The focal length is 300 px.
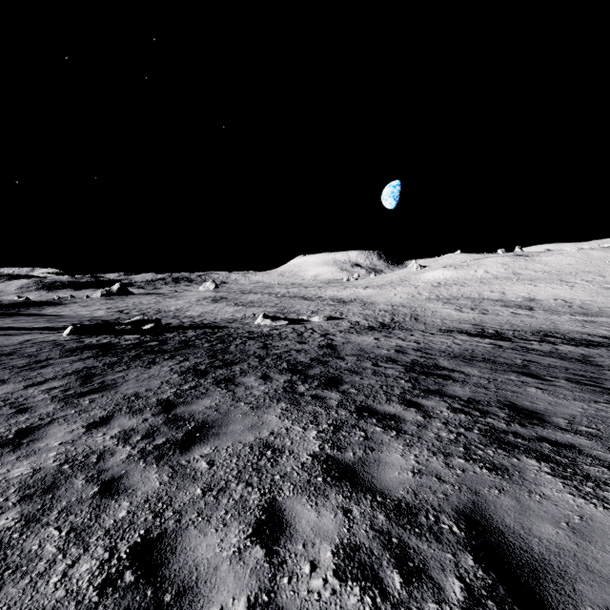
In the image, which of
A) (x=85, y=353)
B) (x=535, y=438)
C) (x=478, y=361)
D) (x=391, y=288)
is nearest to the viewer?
(x=535, y=438)

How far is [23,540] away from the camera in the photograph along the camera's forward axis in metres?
2.72

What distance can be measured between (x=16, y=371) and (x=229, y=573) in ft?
35.2

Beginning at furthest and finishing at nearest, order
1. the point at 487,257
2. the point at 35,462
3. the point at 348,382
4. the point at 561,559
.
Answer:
the point at 487,257, the point at 348,382, the point at 35,462, the point at 561,559

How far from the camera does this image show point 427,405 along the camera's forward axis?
6082 mm

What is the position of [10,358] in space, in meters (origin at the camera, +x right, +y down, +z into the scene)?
(-10.85, 1.99, 11.25)

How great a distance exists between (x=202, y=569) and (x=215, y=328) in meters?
25.5

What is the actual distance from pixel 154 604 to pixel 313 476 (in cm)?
192

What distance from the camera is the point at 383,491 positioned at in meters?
3.32

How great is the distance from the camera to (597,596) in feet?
6.87

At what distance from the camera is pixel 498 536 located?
2.65m

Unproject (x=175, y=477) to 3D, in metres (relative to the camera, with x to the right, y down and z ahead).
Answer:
(-1.57, 2.09, 3.70)

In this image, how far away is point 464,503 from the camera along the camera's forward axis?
3076 mm

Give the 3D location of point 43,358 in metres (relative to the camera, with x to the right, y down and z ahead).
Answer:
(-9.67, 1.99, 11.27)

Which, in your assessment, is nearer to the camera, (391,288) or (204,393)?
(204,393)

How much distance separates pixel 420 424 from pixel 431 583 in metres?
3.04

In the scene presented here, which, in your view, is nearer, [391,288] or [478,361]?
[478,361]

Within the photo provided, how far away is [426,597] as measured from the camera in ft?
7.00

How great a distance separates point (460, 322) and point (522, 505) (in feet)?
103

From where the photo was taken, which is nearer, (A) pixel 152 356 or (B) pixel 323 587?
(B) pixel 323 587

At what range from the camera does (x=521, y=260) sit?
215 feet

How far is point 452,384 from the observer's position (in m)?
7.73

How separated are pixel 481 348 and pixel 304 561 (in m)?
16.2
